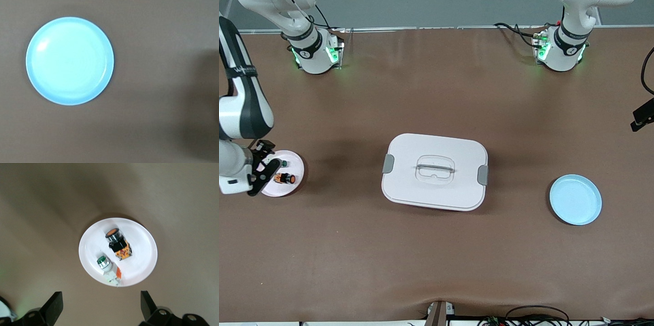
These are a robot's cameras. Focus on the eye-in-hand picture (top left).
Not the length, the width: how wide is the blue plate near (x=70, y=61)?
0.187 m
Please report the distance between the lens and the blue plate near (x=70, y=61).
0.571 m
